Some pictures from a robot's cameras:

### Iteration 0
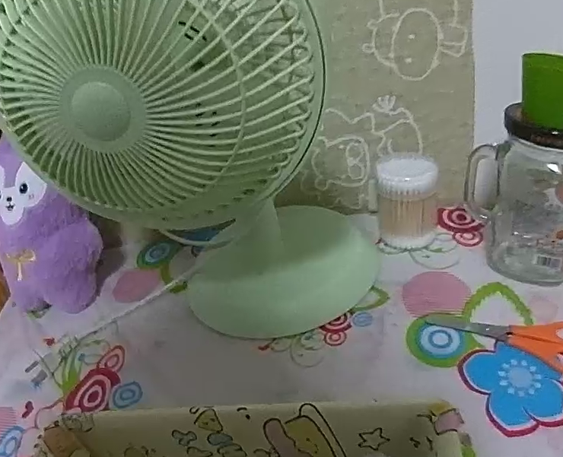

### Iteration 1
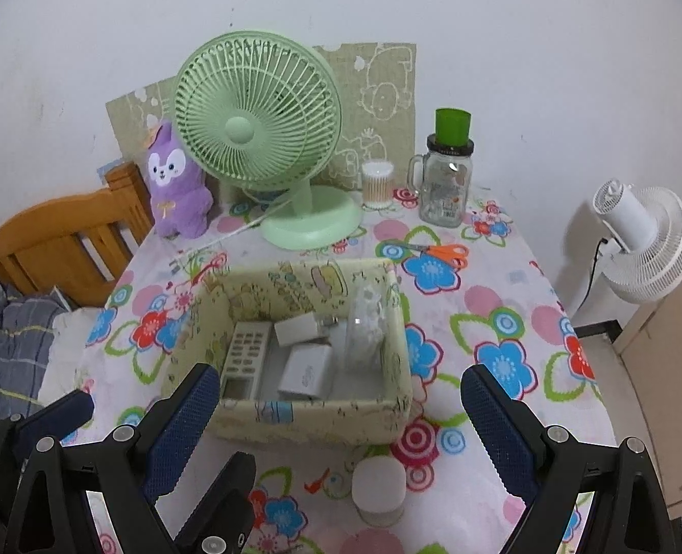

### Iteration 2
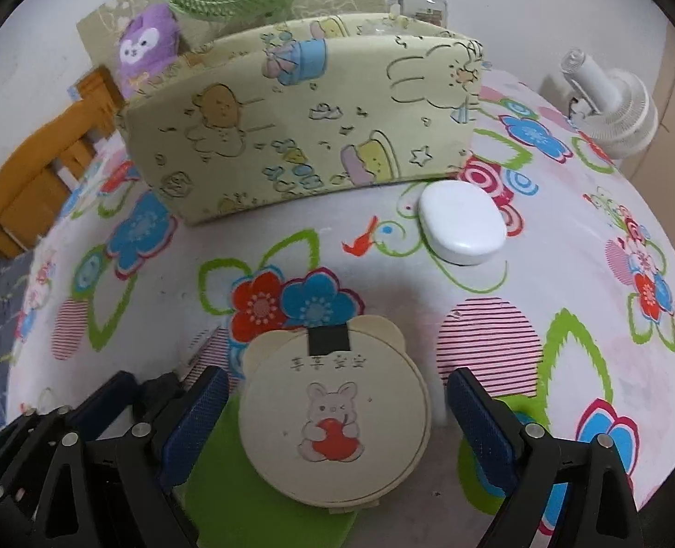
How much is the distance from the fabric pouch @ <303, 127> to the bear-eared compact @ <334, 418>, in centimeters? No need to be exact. 13 cm
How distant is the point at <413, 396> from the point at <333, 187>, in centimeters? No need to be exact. 13 cm
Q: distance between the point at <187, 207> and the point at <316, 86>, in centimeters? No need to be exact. 11 cm
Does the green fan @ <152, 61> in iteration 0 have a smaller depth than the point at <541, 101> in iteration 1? yes
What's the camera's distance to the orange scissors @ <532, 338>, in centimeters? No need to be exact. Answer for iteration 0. 31 cm
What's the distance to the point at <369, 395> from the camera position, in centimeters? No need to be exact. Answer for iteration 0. 30 cm
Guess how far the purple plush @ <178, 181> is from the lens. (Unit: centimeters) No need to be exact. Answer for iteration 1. 48 cm
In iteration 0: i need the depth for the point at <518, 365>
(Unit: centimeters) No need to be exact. 29 cm
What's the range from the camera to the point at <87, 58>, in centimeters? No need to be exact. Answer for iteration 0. 21 cm
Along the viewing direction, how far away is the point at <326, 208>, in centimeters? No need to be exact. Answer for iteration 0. 47 cm
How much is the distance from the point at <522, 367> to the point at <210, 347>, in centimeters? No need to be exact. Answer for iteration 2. 16 cm
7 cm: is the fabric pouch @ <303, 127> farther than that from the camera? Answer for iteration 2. yes
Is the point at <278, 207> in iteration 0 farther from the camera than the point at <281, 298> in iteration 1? yes
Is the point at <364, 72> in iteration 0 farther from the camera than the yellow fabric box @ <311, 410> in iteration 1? yes
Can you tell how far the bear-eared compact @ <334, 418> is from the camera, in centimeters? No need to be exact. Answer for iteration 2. 9 cm
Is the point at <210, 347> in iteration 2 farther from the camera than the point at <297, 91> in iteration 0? no
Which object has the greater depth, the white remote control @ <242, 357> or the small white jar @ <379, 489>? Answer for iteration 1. the white remote control
